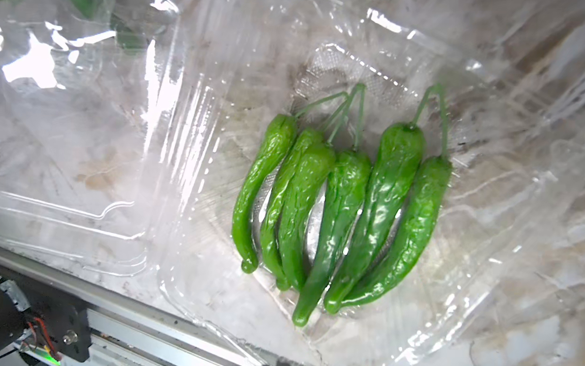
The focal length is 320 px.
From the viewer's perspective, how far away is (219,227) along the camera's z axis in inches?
8.73

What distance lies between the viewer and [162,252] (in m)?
0.245

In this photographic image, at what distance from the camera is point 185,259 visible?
9.40 inches

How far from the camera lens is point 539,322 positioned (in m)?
0.172

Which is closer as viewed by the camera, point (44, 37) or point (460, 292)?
point (460, 292)

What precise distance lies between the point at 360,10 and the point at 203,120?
0.109 m

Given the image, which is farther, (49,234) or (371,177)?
(49,234)

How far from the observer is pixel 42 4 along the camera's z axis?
0.222 meters

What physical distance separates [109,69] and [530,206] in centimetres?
26.4

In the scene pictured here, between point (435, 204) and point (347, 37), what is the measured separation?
3.52 inches

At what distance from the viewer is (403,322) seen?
19.6 centimetres

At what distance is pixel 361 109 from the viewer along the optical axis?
0.173 m

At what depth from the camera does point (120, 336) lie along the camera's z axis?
0.289m

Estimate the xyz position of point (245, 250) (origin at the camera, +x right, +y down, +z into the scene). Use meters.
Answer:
(-0.032, 0.042, 0.207)

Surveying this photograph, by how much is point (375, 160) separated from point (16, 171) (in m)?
0.317

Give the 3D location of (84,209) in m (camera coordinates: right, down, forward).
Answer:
(-0.178, 0.021, 0.261)

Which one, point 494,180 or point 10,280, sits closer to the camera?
point 494,180

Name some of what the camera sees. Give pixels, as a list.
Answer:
- open clear container (440,335)
